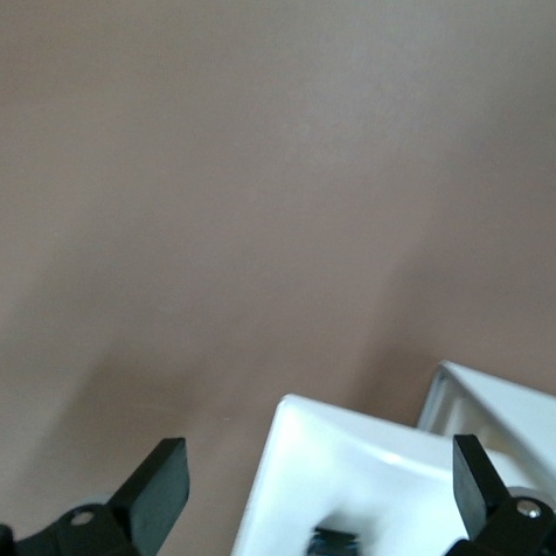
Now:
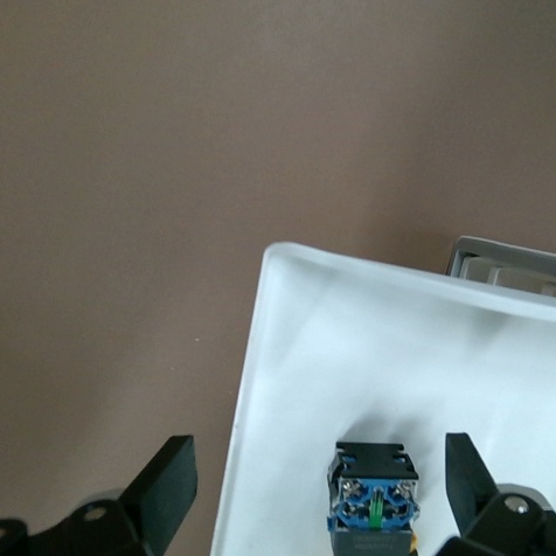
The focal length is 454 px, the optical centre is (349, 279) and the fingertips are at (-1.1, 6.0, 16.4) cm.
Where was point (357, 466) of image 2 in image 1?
[324, 546]
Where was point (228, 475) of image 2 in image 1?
[240, 540]
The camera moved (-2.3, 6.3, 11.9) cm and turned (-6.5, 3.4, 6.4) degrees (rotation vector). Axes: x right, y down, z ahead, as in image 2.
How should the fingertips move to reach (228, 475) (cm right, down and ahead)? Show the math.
Match in image 1: (240, 540)
Lens distortion: small, but the shift is too small to rely on once the turn is undone
Estimated depth ≈ 20.1 cm
Right of the camera = (x - centre x) × depth / focal length = (228 - 349) × 20.1 / 454 = -5.4 cm
Down from the camera = (y - centre y) × depth / focal length = (475 - 279) × 20.1 / 454 = 8.7 cm
From the fingertips = (right, down, depth) - fingertips = (-5.4, 8.7, 20.1) - (-1.1, 6.0, 16.4) = (-4.3, 2.7, 3.7) cm
If I closed now, would that point be between the fingertips? no
